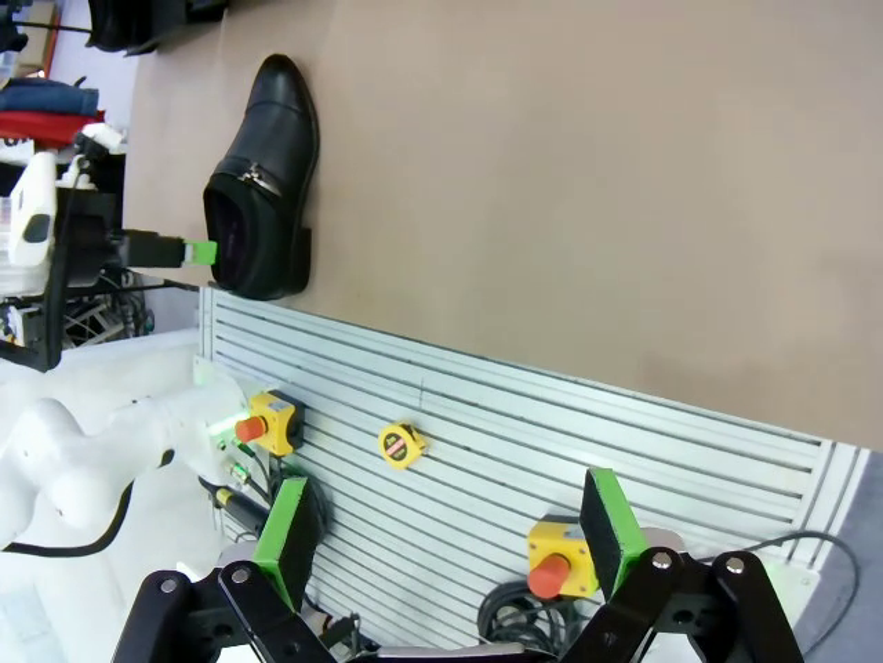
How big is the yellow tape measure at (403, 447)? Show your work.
Actual size ≈ 5.8 cm
Edge pixels: (384, 428), (414, 459)
Size in the image = √((414 − 384)² + (459 − 428)²) = 43 px
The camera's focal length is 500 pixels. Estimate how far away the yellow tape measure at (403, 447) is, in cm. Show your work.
Depth = focal length × actual size ÷ size in the image = 500 × 5.8 ÷ 43 = 67.4 cm
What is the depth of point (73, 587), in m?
1.39
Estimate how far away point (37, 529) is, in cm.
127.4
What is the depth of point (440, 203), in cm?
42.9
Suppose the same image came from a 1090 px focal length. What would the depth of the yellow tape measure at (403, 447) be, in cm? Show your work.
Depth = focal length × actual size ÷ size in the image = 1090 × 5.8 ÷ 43 = 147.0 cm
